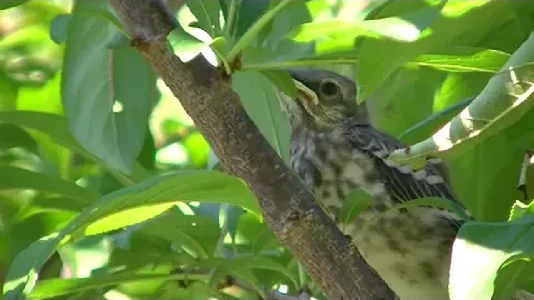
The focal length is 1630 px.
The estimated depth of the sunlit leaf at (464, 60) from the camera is 734 millimeters.
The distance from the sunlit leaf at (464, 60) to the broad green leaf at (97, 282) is 212 millimeters.
